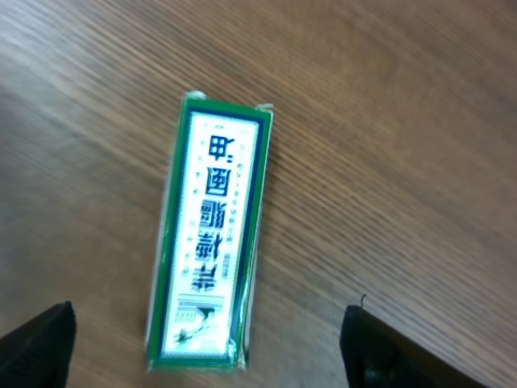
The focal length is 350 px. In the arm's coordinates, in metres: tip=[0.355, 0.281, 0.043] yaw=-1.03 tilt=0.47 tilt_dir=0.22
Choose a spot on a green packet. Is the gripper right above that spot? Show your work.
Green packet: pixel (205, 268)
Where the gripper would land: (195, 295)
Error right in the image ≈ 0.003 m
Error up in the image ≈ 0.010 m
Image right, in the arm's axes = (cos(yaw), sin(yaw)) = (cos(-1.03), sin(-1.03)) = (0.515, -0.857)
Image up, in the arm's axes = (-sin(yaw), cos(yaw)) = (0.857, 0.515)
Move = error right × image right + error up × image up = 0.003 × (0.515, -0.857) + 0.010 × (0.857, 0.515) = (0.010, 0.003) m
Target = tip + move = (0.355, 0.281) + (0.010, 0.003) = (0.365, 0.284) m
Distance to move = √(0.010² + 0.003²) = 0.010 m
Lined up (within 0.02 m)? 0.010 < 0.02, so yes
